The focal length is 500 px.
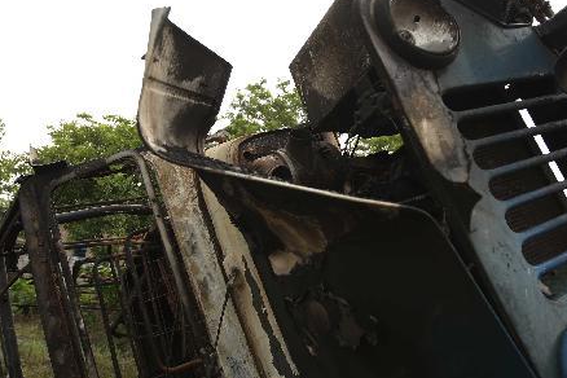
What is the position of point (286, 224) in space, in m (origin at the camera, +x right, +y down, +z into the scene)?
(0.02, 0.17, 2.43)

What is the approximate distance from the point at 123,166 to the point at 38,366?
6.98 metres

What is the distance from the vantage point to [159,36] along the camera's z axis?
2523 mm

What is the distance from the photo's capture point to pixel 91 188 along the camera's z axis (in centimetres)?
1236

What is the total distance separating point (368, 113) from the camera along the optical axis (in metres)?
2.33

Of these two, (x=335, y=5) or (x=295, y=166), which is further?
(x=295, y=166)

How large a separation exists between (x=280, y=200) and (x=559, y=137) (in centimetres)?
164

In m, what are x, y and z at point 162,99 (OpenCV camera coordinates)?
(-0.62, -0.47, 2.55)

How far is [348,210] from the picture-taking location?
2056 mm

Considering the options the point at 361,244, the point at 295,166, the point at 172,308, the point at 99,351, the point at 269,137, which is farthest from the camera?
the point at 99,351

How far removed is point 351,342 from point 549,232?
1092 millimetres

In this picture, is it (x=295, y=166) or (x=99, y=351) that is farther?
(x=99, y=351)

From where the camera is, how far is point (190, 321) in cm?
333

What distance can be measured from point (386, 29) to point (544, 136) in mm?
1192

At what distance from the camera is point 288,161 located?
3.32m

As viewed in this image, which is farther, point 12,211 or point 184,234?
point 12,211

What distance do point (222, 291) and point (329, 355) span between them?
37.8 inches

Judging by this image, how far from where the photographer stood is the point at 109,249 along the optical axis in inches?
203

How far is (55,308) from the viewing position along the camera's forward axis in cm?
345

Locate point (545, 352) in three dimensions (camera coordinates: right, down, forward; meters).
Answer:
(1.00, 0.62, 1.92)

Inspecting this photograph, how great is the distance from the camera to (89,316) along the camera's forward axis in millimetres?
10928

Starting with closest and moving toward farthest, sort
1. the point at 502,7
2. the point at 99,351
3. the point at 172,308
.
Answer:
the point at 502,7, the point at 172,308, the point at 99,351

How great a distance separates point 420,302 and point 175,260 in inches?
74.3
